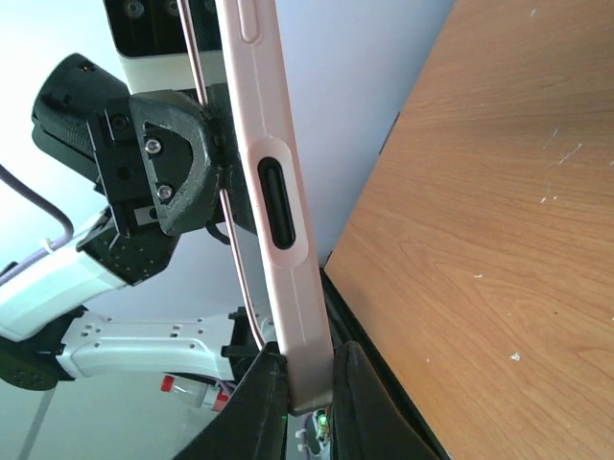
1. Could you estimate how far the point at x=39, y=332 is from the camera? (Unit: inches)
approximately 15.7 inches
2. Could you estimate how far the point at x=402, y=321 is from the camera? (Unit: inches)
approximately 16.3 inches
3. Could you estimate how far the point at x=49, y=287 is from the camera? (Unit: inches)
approximately 13.6 inches
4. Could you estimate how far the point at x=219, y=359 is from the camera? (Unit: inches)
approximately 15.9 inches
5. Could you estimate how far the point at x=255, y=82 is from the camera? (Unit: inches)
approximately 2.9 inches
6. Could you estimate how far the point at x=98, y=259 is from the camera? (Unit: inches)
approximately 12.4 inches
